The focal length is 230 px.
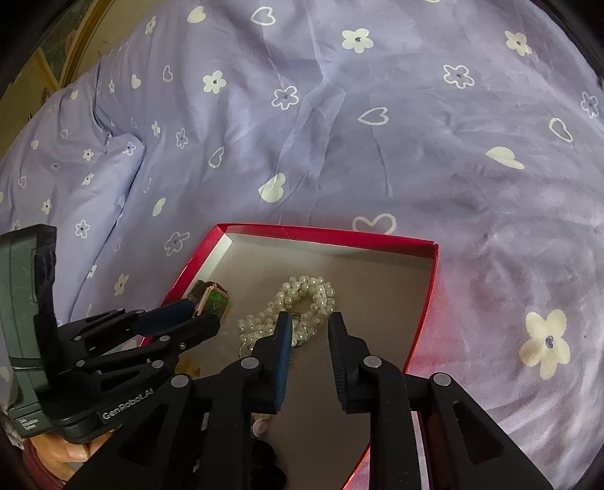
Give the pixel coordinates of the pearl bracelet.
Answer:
[302, 298]

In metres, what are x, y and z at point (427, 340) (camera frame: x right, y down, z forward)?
(0.066, 0.045, 0.110)

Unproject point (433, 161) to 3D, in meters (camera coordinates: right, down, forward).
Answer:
(0.106, -0.081, 0.162)

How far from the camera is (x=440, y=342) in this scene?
0.347 feet

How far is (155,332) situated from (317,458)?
14.8cm

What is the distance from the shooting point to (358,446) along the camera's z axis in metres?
0.088

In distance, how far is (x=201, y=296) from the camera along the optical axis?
19.0 cm

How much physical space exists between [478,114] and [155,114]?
0.595 m

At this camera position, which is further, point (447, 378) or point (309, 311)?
point (309, 311)

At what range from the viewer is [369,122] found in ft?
0.700

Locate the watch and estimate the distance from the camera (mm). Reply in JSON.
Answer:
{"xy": [213, 300], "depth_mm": 180}

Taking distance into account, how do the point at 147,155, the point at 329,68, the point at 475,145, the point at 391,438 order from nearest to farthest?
1. the point at 391,438
2. the point at 475,145
3. the point at 329,68
4. the point at 147,155

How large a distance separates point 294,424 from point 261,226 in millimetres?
154

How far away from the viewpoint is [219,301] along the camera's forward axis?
0.183 metres

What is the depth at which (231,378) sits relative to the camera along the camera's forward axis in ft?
0.227

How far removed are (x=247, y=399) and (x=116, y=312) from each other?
0.174 m

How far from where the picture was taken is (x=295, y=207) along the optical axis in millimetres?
223

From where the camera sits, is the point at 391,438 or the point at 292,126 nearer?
the point at 391,438

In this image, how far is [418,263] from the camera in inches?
5.01
